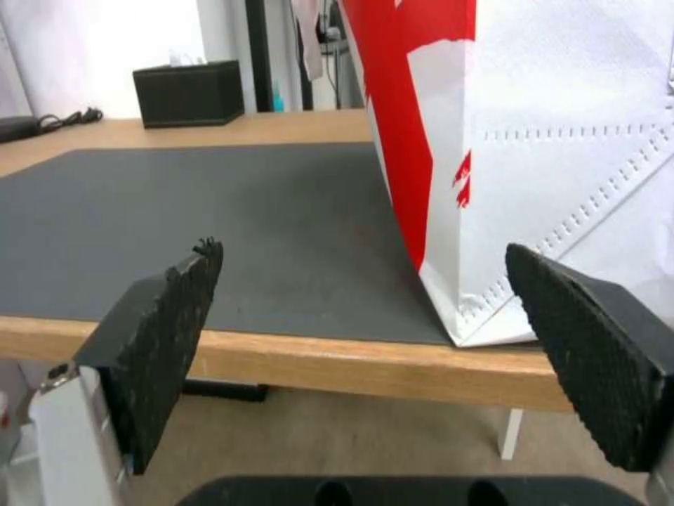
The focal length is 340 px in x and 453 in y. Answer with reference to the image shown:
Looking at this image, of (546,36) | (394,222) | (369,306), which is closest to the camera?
(546,36)

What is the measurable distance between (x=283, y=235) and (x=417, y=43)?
20.3 cm

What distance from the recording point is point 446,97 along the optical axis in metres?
0.21

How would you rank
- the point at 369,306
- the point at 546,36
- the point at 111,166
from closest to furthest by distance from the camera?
the point at 546,36
the point at 369,306
the point at 111,166

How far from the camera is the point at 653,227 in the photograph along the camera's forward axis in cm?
21.0

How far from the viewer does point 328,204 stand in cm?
41.5

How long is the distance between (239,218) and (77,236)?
7.33 inches

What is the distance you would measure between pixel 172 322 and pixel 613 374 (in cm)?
11.3

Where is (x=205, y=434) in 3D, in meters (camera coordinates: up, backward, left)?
(-0.458, -1.145, 0.451)

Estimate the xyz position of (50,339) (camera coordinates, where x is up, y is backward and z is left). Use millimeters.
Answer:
(-55, -289, 247)

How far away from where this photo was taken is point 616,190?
0.677ft

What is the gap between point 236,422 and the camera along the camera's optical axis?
3.841 feet

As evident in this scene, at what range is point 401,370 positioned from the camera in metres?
0.25

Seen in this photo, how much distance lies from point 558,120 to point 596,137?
24 millimetres

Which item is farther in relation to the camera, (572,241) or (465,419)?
(465,419)

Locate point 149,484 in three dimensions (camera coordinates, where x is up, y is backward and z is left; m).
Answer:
(-0.532, -1.038, 0.581)

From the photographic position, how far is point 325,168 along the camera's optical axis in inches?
20.02

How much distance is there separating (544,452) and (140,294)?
4.023 ft

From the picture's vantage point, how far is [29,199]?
1.597ft

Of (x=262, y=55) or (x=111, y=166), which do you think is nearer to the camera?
(x=111, y=166)

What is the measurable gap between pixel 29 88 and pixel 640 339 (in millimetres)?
1307

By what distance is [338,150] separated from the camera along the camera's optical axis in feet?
1.87

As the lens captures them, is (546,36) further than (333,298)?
No
